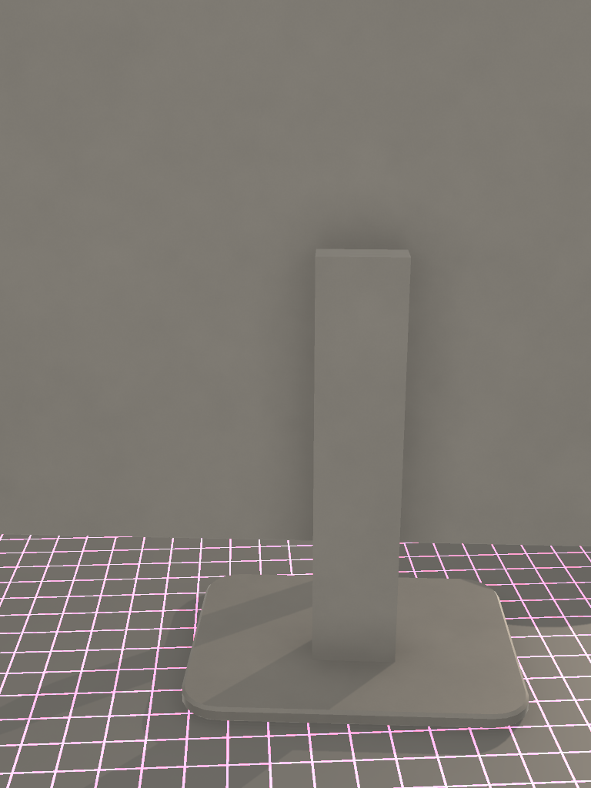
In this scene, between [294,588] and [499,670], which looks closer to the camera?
[499,670]

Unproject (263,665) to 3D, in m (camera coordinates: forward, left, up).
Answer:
(0.642, 0.021, -0.179)

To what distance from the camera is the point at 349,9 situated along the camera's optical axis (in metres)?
0.544

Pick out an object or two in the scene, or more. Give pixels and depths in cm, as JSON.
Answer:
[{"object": "monitor", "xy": [304, 321], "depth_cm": 60.2}]

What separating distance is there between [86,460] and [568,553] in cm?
41.3

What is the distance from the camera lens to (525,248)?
582 mm

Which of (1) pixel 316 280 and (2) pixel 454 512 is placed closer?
(1) pixel 316 280

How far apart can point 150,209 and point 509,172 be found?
213mm

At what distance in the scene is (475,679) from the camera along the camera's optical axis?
62.8 cm

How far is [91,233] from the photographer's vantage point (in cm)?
59.0

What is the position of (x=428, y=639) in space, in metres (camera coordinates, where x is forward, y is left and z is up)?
(0.672, -0.091, -0.169)

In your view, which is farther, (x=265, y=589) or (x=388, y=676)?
(x=265, y=589)

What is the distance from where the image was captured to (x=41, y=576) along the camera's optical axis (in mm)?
774

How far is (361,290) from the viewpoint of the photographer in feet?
1.862

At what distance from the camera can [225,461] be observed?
63.4 centimetres

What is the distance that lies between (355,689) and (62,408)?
0.848 feet

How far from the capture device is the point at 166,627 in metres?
0.704

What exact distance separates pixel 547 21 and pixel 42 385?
1.219 ft
